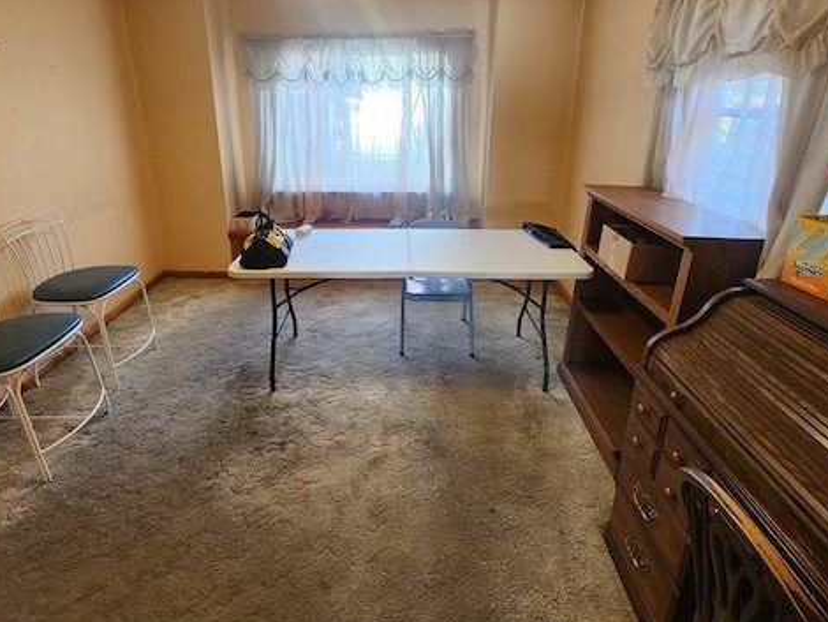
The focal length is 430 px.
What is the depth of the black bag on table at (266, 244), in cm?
201.3
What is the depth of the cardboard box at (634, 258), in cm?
176.6
